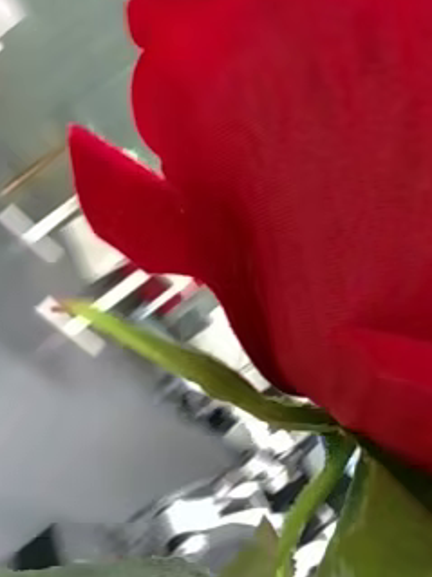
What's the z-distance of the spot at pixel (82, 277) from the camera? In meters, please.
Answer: About 6.06m.
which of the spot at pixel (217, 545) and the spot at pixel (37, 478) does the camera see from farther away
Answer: The spot at pixel (37, 478).
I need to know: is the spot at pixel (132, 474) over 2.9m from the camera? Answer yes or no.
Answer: Yes.
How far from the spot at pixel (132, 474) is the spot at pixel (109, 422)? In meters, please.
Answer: About 0.41m.
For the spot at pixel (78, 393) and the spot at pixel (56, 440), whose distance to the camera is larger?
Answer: The spot at pixel (78, 393).
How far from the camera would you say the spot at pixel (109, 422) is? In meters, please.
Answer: About 4.19m.
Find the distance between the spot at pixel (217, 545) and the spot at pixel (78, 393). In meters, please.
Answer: About 2.10m.
